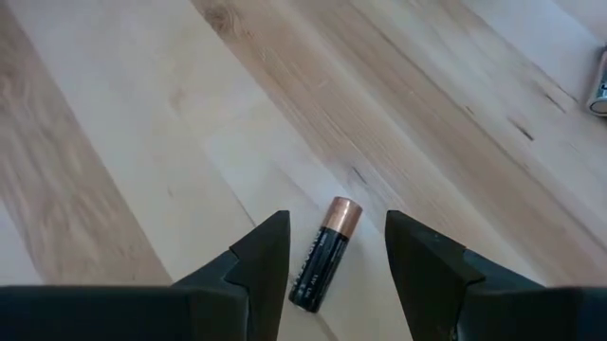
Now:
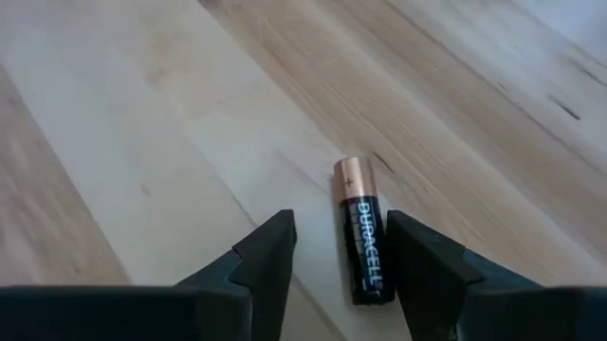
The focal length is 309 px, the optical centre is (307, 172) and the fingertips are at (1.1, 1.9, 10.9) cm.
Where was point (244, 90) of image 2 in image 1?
[250, 113]
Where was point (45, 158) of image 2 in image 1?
[96, 166]
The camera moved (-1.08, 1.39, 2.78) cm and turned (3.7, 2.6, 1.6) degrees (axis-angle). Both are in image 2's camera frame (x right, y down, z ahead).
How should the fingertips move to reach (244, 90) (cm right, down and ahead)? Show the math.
Match in image 1: (250, 113)
Lens distortion: small
Corrected for the turn = (250, 113) rotated by (-3.7, -2.6, -1.6) degrees = (235, 135)
Disparity in y = 135 - 90 = 45 px
Pixels from centre = 135 - 172 = -37 px
Depth = (focal length * move down - pixels from centre * move ahead) / disparity = (309 * 1.39 - (-37) * 2.78) / 45 = (429.51 - (-102.86)) / 45 = 532.37 / 45 = 11.8 cm
Right of the camera = (x - centre x) * depth / focal length = (244 - 307) * 11.8 / 309 = -2.4 cm
Down from the camera = (y - centre y) * depth / focal length = (90 - 172) * 11.8 / 309 = -3.1 cm
From the fingertips = (right, down, depth) - fingertips = (-2.4, -3.1, 11.8) - (1.1, 1.9, 10.9) = (-3.5, -5.0, 0.9) cm
Between the fingers? no
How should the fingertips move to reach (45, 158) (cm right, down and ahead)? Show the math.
Match in image 1: (96, 166)
Lens distortion: small
Corrected for the turn = (96, 166) rotated by (-3.7, -2.6, -1.6) degrees = (75, 192)
Disparity in y = 192 - 158 = 34 px
Pixels from centre = 192 - 172 = 20 px
Depth = (focal length * move down - pixels from centre * move ahead) / disparity = (309 * 1.39 - 20 * 2.78) / 34 = (429.51 - 55.6) / 34 = 373.91 / 34 = 11.0 cm
Right of the camera: about -9.5 cm
Down from the camera: about -0.5 cm
From the fingertips = (right, down, depth) - fingertips = (-9.5, -0.5, 11.0) - (1.1, 1.9, 10.9) = (-10.6, -2.4, 0.1) cm
Between the fingers? no
